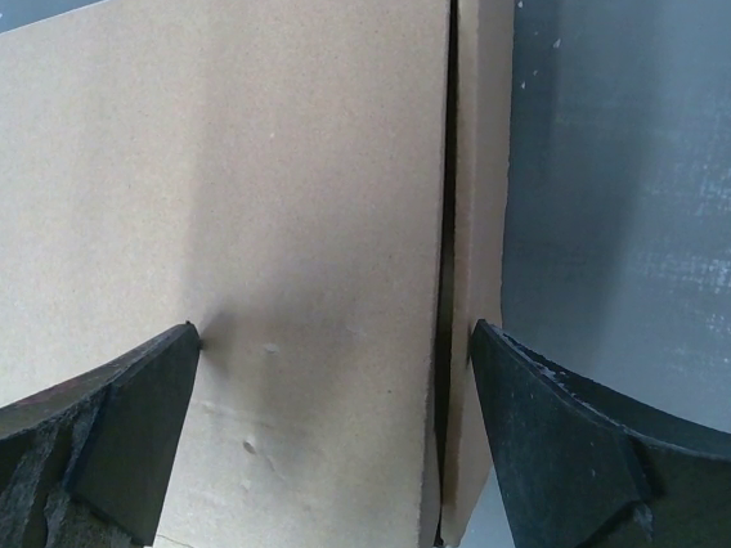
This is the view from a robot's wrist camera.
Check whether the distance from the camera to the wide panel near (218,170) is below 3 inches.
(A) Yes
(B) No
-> (B)
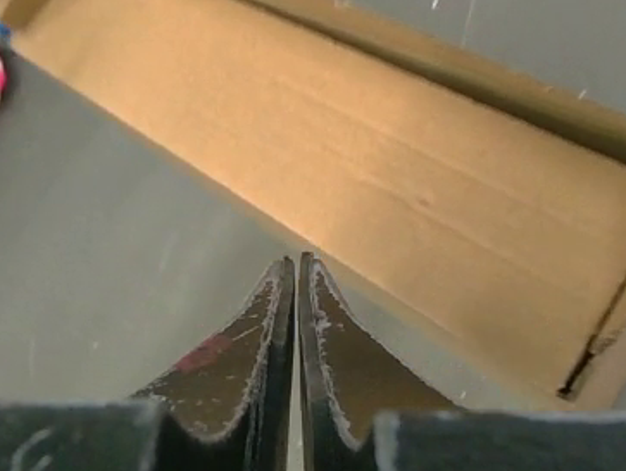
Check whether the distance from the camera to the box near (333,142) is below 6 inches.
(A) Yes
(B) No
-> (B)
